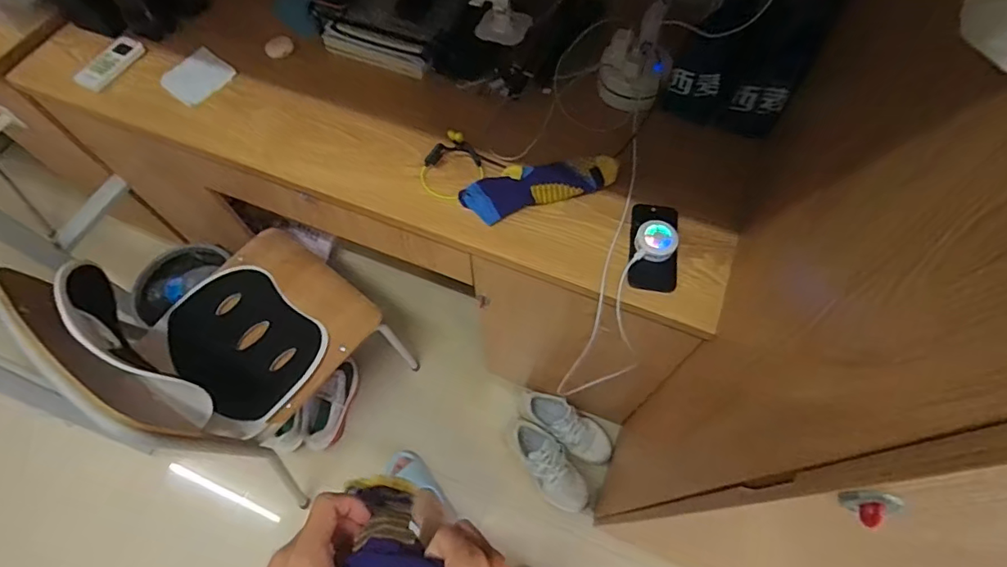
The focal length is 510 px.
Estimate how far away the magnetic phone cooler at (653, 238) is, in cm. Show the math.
Edge pixels: (634, 241), (679, 241)
Actual span: about 6.7 cm
Apparent span = 679 - 634 = 45 px
Distance from the camera = focal length * actual span / apparent span = 510 * 6.7 / 45 = 75.9 cm
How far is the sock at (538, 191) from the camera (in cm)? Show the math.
Edge pixels: (463, 207), (616, 158)
Actual span: about 25.1 cm
Apparent span = sqrt((616 - 463)^2 + (207 - 158)^2) = 161 px
Distance from the camera = focal length * actual span / apparent span = 510 * 25.1 / 161 = 79.5 cm
